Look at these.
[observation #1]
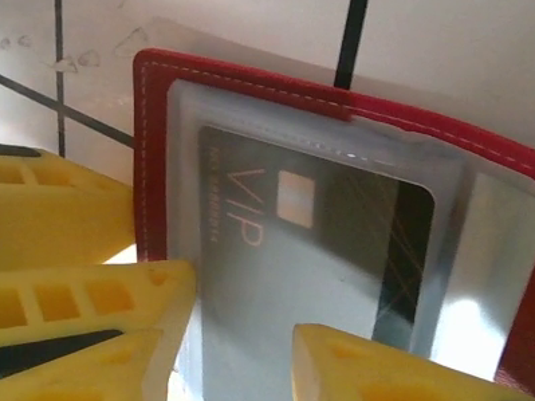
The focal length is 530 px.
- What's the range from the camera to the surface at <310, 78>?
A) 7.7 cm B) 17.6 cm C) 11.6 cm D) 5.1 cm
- C
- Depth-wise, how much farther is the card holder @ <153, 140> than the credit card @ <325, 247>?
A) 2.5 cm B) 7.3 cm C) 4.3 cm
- A
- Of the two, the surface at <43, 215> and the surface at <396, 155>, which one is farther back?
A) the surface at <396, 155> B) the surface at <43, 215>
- B
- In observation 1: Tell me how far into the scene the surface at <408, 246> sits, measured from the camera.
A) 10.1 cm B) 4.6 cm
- A
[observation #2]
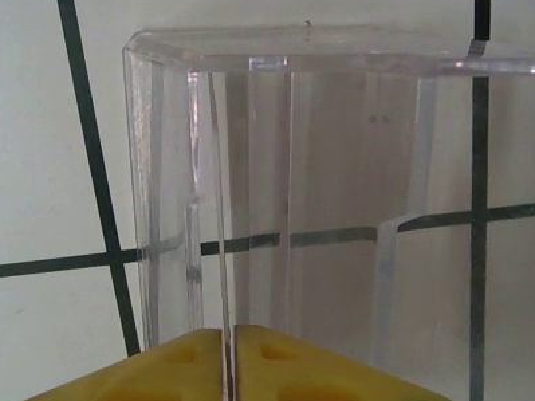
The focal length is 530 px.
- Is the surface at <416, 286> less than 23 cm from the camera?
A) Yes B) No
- A
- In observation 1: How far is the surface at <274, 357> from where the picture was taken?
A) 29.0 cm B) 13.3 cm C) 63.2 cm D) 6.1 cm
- B
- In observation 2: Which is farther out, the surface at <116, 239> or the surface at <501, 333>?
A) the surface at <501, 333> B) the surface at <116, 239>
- A
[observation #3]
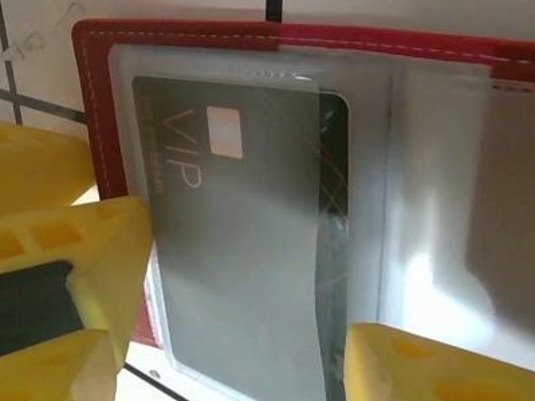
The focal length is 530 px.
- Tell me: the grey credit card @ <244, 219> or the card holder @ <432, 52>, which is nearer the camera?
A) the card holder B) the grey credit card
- A
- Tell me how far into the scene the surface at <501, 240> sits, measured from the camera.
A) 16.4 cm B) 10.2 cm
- B
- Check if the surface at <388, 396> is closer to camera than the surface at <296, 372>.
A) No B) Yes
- B
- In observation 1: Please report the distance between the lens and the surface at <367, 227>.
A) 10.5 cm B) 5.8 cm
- A
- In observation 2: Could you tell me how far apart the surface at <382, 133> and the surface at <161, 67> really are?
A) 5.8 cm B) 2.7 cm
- A
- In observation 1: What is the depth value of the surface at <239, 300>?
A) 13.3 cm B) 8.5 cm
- A
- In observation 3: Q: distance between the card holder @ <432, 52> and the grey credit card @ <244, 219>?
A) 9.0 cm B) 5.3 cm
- B
